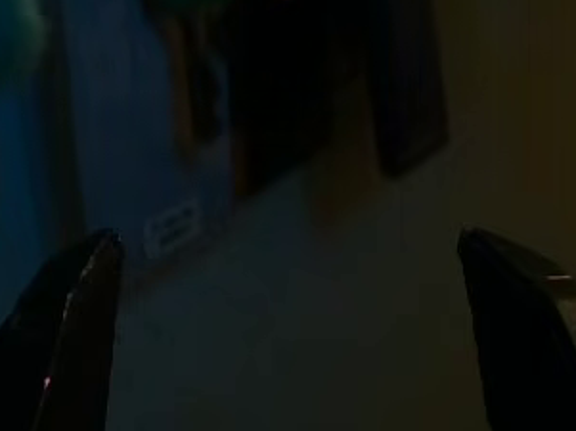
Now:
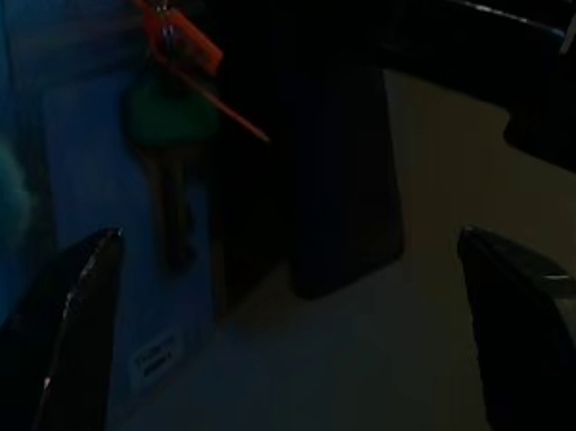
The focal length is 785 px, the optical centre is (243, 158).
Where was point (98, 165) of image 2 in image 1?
[123, 29]
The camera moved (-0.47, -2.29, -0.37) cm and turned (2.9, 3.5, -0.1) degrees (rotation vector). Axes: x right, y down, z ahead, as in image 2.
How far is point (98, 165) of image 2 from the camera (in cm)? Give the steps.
Match in image 1: (123, 29)
Lens distortion: small
With the camera's turn undone = (123, 29) rotated by (-2.9, -3.5, 0.1) degrees = (75, 68)
Shift in y = 68 − 165 = -97 px
Pixels from centre = 68 − 158 = -90 px
Depth = (focal length × move down − pixels from centre × move ahead) ÷ shift = (785 × (-2.29) − (-90) × (-0.37)) ÷ (-97) = (-1797.65 − 33.3) ÷ (-97) = -1830.95 ÷ (-97) = 18.9 cm
